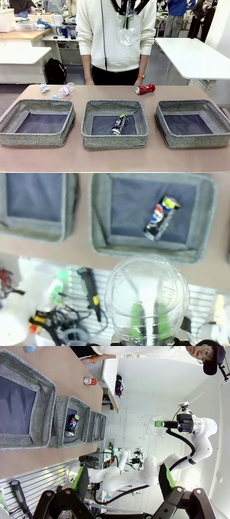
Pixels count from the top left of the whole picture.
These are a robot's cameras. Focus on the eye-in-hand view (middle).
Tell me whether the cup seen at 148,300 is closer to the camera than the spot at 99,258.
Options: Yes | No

Yes

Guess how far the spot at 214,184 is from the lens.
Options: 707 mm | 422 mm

422 mm

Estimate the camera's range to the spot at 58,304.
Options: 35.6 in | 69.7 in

35.6 in

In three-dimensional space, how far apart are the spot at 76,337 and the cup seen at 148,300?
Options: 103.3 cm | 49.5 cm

103.3 cm

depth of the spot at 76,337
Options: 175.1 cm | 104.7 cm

104.7 cm

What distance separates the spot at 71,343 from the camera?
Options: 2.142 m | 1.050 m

1.050 m

